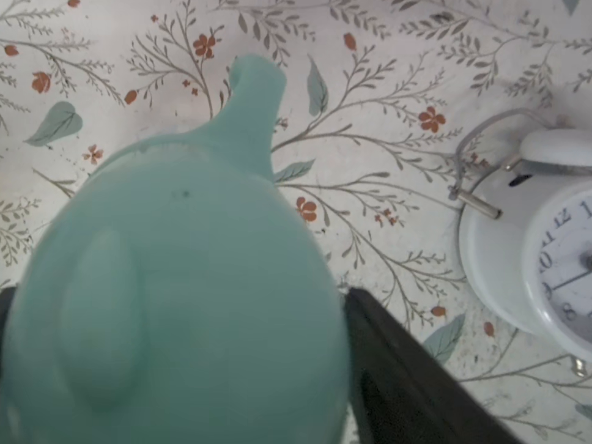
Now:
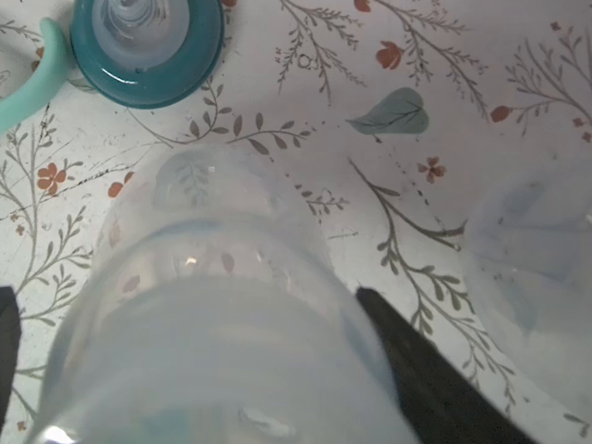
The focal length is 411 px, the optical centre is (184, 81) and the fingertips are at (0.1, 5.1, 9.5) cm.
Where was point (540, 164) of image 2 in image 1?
[168, 122]
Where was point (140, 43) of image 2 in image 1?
out of view
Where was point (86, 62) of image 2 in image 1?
out of view
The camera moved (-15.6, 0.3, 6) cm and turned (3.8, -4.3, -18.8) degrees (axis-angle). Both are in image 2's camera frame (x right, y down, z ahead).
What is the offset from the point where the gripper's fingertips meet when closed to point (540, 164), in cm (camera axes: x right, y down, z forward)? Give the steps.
Match in image 1: (168, 122)
Lens distortion: small
Without the rotation = (168, 122) rotated by (-3.8, 4.3, 18.8) degrees = (181, 147)
Shift in x = 181 - 540 = -359 px
Pixels from centre = 181 - 184 = -3 px
Depth = (focal length × move right - pixels from centre × move ahead) / shift = (411 × (-15.6) - (-3) × 6) / (-359) = (-6411.6 - (-18)) / (-359) = -6393.6 / (-359) = 17.8 cm
Right of the camera ≈ 15.5 cm
Down from the camera ≈ 3.4 cm
From the fingertips = (right, down, depth) - fingertips = (15.5, 3.4, 17.8) - (0.1, 5.1, 9.5) = (15.4, -1.7, 8.3) cm
If I closed now, would that point be between the fingertips? no
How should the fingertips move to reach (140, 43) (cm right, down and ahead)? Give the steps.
Match in image 1: out of view, so can't triangulate
Depth ≈ 16.4 cm
Right of the camera = (x - centre x) × depth / focal length = (140 - 184) × 16.4 / 411 = -1.8 cm
Down from the camera = (y - centre y) × depth / focal length = (43 - 81) × 16.4 / 411 = -1.5 cm
From the fingertips = (right, down, depth) - fingertips = (-1.8, -1.5, 16.4) - (0.1, 5.1, 9.5) = (-1.9, -6.6, 6.9) cm
If I closed now, would that point be between the fingertips? no
